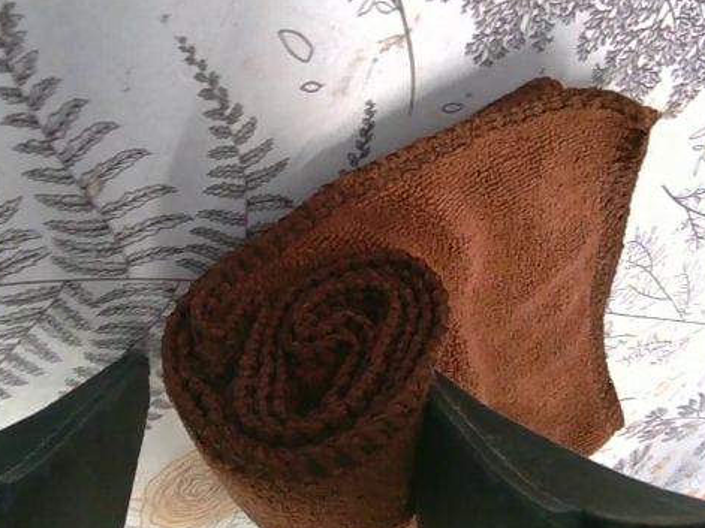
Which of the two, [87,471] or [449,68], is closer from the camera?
[87,471]

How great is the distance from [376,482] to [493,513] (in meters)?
0.043

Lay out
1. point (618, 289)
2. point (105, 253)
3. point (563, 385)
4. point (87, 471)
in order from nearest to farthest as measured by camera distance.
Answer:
point (87, 471) < point (105, 253) < point (563, 385) < point (618, 289)

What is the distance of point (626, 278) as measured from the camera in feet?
0.778

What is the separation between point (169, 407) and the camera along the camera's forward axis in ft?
0.517

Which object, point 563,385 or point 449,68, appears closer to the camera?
point 449,68

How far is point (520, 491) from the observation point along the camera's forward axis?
7.8 centimetres

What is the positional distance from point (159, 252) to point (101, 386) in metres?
0.030

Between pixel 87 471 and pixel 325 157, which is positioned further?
pixel 325 157

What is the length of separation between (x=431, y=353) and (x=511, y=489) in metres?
0.049

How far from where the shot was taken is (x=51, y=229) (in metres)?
0.115

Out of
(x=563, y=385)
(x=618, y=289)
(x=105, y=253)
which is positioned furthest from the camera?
(x=618, y=289)

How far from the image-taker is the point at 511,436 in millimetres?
99

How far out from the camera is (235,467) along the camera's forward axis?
0.120 metres

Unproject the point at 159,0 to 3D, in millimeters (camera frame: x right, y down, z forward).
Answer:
(-32, -43, 103)

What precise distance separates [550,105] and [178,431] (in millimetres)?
122

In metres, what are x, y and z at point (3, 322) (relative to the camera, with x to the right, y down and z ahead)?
(-0.069, 0.012, 0.120)

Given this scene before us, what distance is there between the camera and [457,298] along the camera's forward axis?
166mm

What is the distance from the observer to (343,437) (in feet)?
0.393

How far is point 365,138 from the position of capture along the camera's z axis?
14.2 cm

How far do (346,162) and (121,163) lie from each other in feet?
0.161

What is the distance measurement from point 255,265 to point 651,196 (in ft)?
0.463

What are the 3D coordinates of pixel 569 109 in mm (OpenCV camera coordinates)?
(50, -36, 156)
